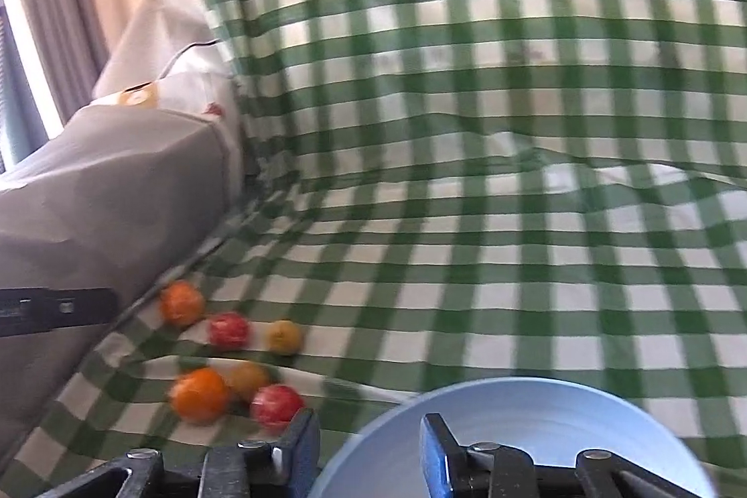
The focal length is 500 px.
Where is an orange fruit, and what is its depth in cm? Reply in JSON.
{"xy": [198, 395], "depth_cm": 30.6}
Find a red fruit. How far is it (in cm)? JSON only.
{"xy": [276, 405], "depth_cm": 29.2}
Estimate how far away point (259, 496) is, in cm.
9.1
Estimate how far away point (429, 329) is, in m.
0.36
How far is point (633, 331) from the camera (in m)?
0.32
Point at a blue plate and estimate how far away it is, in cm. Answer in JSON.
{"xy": [551, 419], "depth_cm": 26.1}
